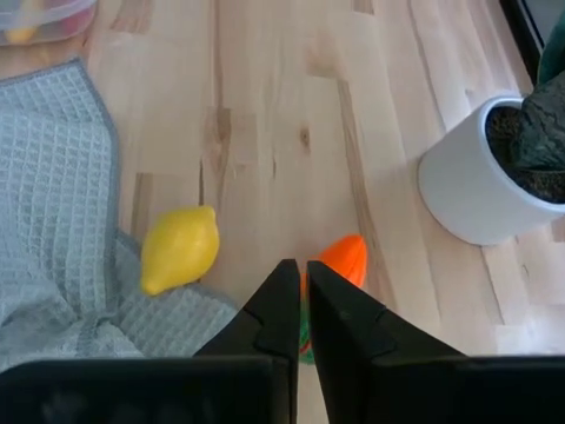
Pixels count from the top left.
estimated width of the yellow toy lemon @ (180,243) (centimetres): 4
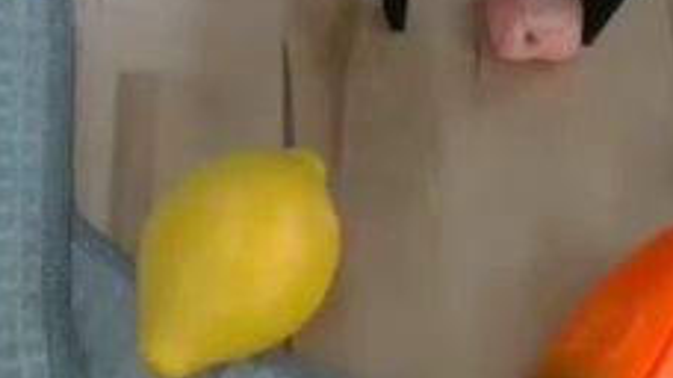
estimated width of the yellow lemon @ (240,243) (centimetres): 4
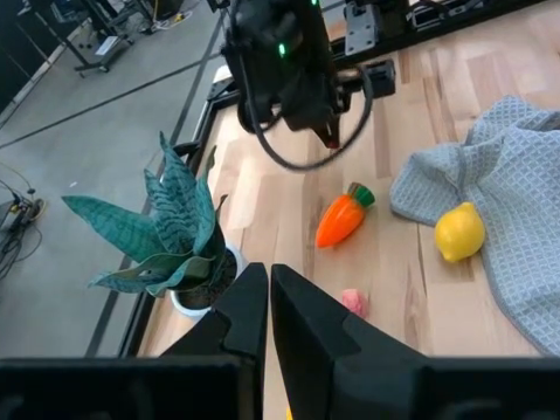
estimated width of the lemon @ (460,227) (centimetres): 5
